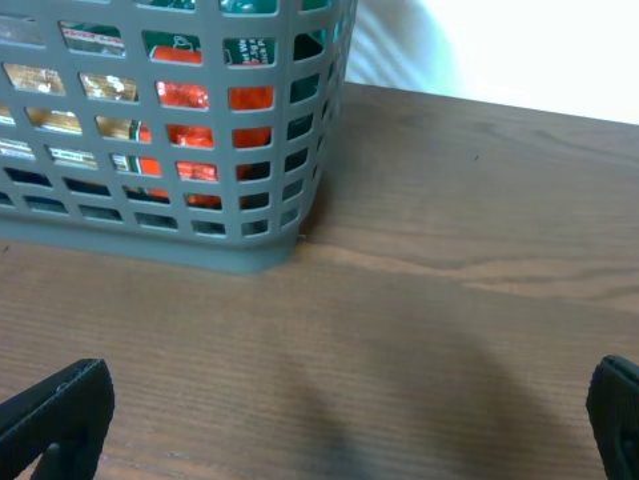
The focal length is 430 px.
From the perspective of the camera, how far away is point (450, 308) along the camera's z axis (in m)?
0.303

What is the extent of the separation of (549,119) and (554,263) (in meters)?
0.291

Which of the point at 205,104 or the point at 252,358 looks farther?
the point at 252,358

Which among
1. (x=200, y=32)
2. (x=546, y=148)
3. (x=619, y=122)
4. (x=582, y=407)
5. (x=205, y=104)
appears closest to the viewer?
(x=200, y=32)

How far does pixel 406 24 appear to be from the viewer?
0.536 metres

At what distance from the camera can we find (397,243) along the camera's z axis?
0.353m

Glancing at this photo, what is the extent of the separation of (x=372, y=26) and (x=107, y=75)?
42.2 centimetres

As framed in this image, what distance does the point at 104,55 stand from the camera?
0.209 metres

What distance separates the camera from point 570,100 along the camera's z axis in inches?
21.59

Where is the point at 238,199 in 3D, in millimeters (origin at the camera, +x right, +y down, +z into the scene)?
(-47, -24, 264)

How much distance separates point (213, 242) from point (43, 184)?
10.8cm

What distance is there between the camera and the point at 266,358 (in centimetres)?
27.1

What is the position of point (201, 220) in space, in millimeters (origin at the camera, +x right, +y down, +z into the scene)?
(-74, -12, 281)

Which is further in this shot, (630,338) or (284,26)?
(630,338)

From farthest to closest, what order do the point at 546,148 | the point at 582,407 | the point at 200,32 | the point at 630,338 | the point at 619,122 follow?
the point at 619,122
the point at 546,148
the point at 630,338
the point at 582,407
the point at 200,32

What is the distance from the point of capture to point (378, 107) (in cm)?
54.3

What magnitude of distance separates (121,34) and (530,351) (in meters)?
0.293

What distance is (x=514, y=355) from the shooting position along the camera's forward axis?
274mm

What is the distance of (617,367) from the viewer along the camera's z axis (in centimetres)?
8.0

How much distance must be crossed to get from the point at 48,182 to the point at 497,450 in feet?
1.024

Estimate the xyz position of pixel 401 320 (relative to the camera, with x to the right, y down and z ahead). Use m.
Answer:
(0.057, 0.055, 0.294)

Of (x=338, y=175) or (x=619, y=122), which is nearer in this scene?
(x=338, y=175)

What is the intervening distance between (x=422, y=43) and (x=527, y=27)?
128 millimetres
